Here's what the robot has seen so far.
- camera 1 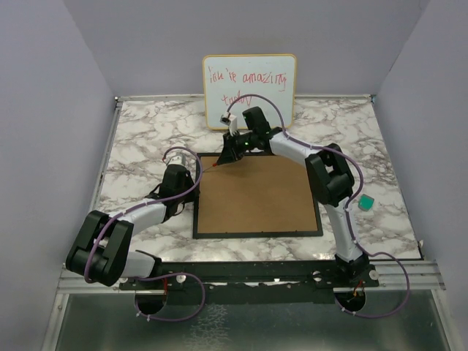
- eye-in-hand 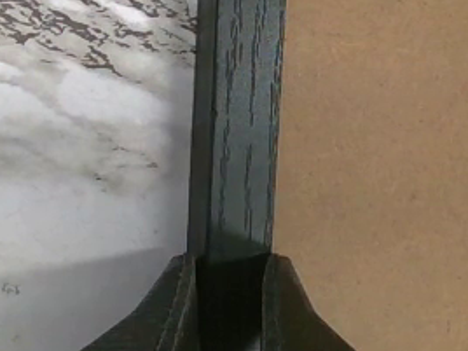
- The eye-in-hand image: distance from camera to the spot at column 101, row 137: 5.8 inches
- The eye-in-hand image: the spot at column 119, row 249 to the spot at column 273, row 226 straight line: 1.3 inches
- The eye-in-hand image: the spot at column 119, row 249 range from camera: 6.0 inches
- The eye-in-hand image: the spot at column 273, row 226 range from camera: 6.0 inches
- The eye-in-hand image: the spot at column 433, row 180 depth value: 6.4 inches
